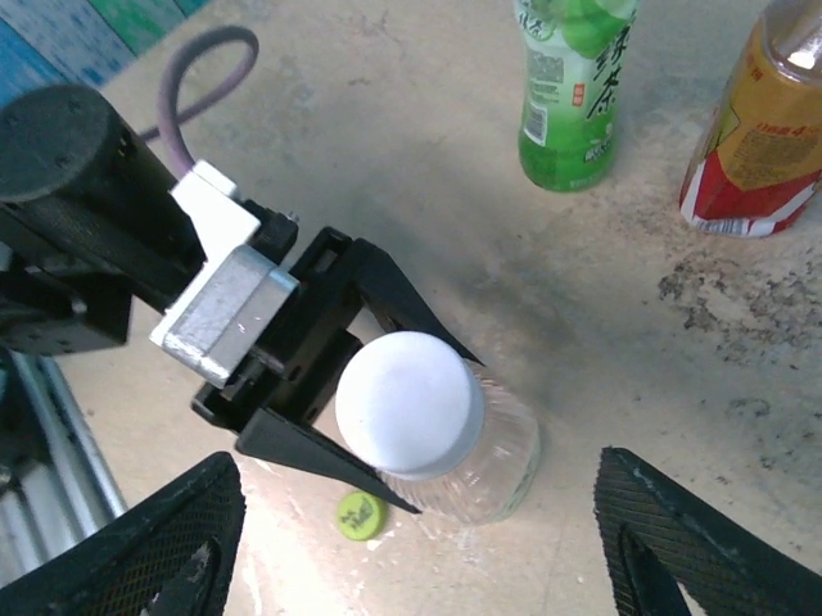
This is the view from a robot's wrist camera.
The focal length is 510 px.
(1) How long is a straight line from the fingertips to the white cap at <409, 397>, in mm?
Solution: 38 millimeters
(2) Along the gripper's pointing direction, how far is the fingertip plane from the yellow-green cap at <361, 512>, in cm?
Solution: 14.9 centimeters
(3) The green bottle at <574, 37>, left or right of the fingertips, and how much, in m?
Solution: right: 0.078 meters
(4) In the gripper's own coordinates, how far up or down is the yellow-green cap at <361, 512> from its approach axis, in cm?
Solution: down: 18.9 centimeters
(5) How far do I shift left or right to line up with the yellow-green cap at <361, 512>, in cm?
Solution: left: 3.5 centimeters
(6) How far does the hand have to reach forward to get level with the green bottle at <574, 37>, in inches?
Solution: 8.5 inches
